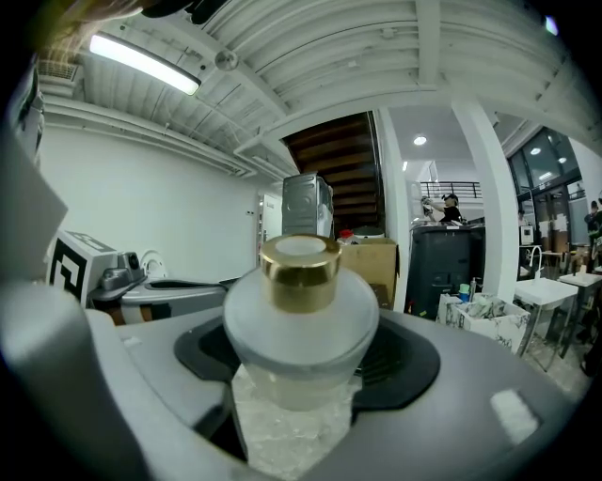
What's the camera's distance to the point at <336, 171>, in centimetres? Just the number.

224.3

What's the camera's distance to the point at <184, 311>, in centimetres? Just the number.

9.3

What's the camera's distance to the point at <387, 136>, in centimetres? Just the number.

111.6

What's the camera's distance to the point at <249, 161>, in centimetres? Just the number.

221.5

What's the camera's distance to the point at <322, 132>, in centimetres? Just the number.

167.4

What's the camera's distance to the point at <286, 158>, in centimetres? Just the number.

224.3

